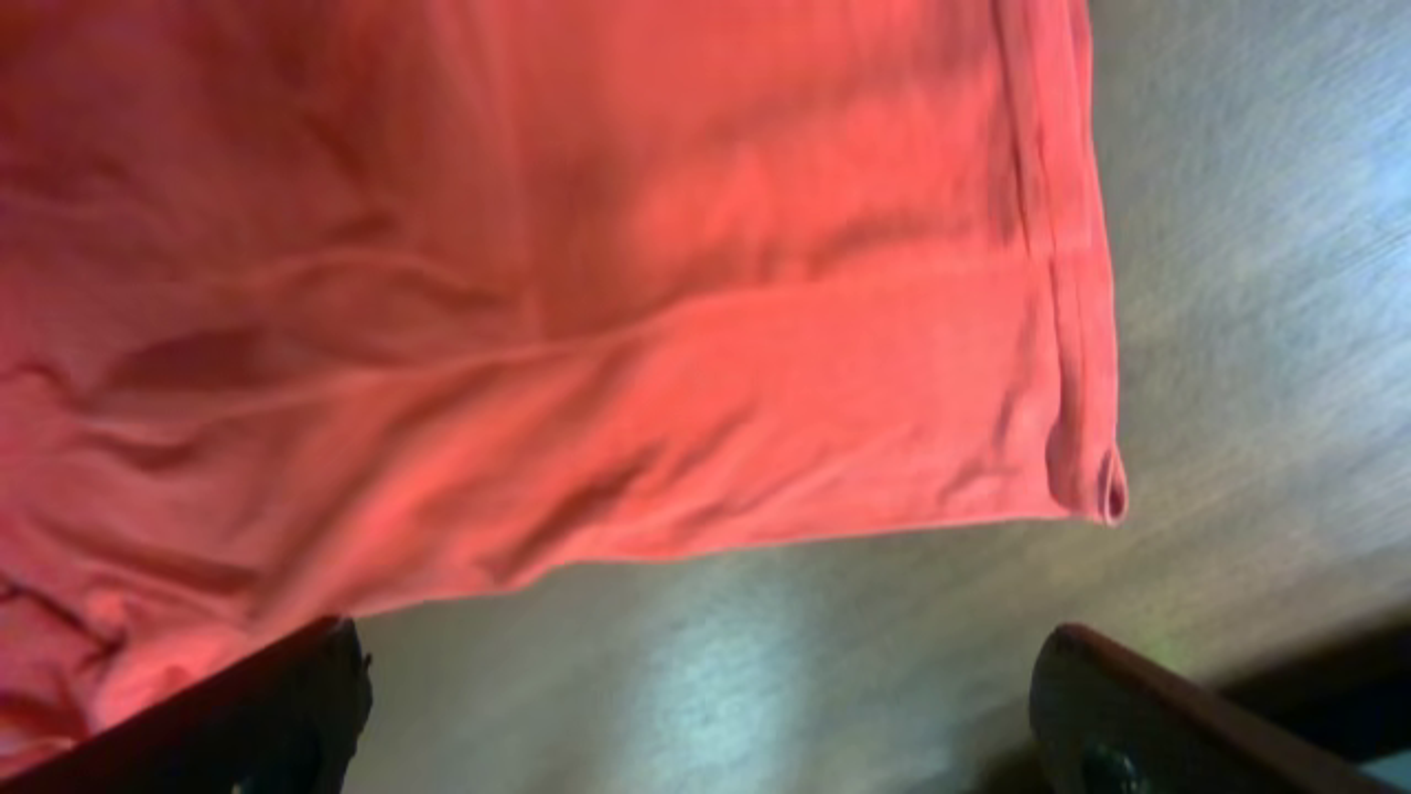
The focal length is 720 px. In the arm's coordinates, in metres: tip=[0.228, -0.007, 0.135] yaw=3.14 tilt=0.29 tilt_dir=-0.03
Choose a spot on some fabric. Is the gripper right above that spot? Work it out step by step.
Fabric: pixel (512, 287)
Spot straight below the gripper: (835, 322)
Gap right in the image ≈ -0.112 m
Gap up in the image ≈ 0.002 m
Image right, in the arm's axes = (cos(yaw), sin(yaw)) = (cos(3.14), sin(3.14)) = (-1.000, 0.002)
Image up, in the arm's axes = (-sin(yaw), cos(yaw)) = (-0.002, -1.000)
Move = gap right × image right + gap up × image up = -0.112 × (-1.000, 0.002) + 0.002 × (-0.002, -1.000) = (0.112, -0.002) m
Target = tip + move = (0.228, -0.007) + (0.112, -0.002) = (0.340, -0.009) m
Distance to move = √(0.112² + (-0.002)²) = 0.112 m
Lined up (within 0.02 m)? 0.112 ≥ 0.02, so no
